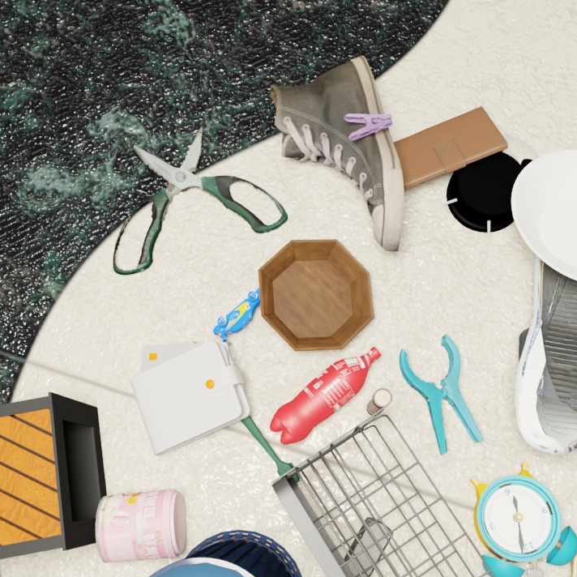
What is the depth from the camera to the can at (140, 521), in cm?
74.8
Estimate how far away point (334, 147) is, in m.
0.78
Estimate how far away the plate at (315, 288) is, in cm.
81.3
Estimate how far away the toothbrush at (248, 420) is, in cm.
80.0
